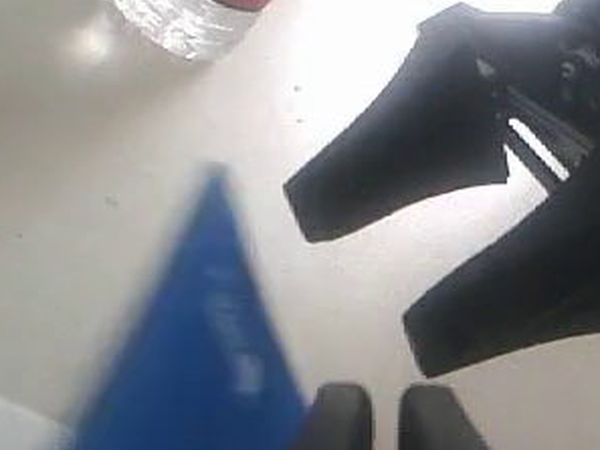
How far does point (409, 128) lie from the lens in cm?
26.6

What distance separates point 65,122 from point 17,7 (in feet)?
0.186

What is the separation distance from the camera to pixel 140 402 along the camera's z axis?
1.005 feet

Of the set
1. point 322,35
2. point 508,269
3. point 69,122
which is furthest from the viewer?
point 322,35

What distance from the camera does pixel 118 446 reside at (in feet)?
0.959

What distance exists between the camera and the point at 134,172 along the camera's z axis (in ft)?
1.214

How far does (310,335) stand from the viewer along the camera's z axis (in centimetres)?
36.6

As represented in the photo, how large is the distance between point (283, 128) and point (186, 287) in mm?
119

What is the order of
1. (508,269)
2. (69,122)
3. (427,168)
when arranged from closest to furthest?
(508,269)
(427,168)
(69,122)

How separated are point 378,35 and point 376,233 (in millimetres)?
163

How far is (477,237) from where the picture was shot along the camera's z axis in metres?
0.480

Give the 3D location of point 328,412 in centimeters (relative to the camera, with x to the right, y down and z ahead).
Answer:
(0.3, 1.9, 10.2)

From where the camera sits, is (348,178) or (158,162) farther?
(158,162)

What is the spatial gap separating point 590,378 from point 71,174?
25.9 centimetres

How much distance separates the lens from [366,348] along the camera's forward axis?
38.0 centimetres

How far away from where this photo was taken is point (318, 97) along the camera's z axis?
0.475 metres

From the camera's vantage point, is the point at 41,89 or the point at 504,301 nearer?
the point at 504,301

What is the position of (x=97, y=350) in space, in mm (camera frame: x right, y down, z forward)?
(-61, 38, 311)

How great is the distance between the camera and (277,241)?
390mm

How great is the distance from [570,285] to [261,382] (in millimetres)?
152

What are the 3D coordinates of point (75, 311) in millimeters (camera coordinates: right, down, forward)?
(-68, 27, 317)

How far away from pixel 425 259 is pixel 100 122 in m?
0.153

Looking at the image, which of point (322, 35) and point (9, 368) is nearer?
point (9, 368)
